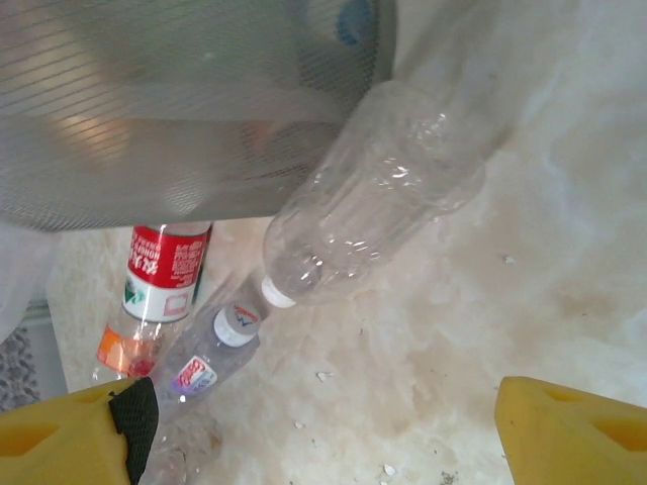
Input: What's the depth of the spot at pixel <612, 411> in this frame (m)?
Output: 0.072 metres
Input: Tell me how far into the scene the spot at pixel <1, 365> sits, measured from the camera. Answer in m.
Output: 0.779 metres
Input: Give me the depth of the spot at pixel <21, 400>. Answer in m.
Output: 0.764 metres
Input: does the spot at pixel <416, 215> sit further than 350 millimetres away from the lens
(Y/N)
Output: N
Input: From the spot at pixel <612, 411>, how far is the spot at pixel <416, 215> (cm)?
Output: 11.5 centimetres
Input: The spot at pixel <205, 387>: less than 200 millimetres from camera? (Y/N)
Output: N
